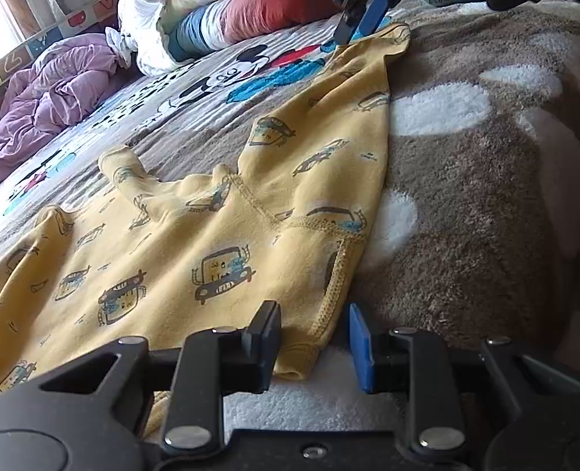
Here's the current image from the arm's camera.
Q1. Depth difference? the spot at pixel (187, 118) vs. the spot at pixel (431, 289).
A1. approximately 339 millimetres

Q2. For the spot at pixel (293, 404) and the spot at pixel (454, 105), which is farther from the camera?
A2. the spot at pixel (454, 105)

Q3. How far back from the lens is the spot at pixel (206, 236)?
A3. approximately 228 millimetres

